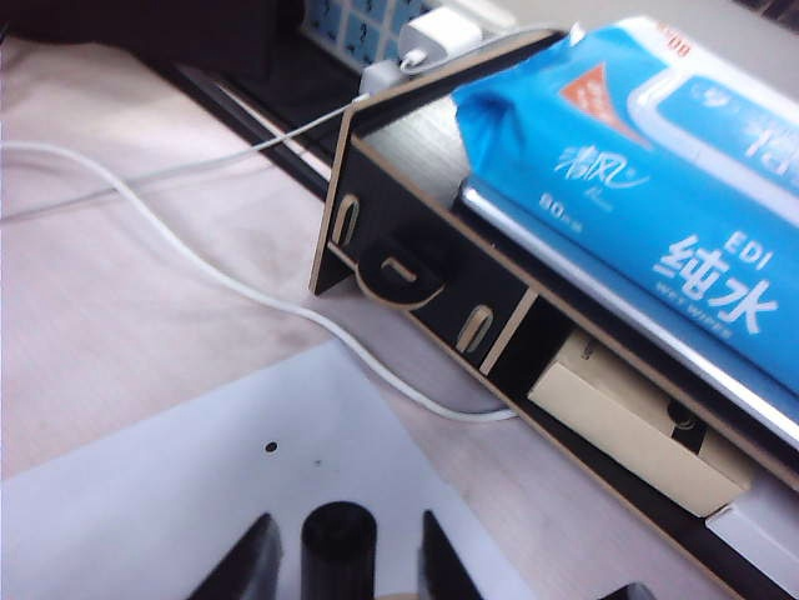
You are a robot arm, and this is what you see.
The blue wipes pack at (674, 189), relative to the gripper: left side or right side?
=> right
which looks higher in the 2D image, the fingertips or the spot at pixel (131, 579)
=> the fingertips
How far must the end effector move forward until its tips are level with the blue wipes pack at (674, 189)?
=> 11.6cm
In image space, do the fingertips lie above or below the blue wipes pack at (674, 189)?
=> below
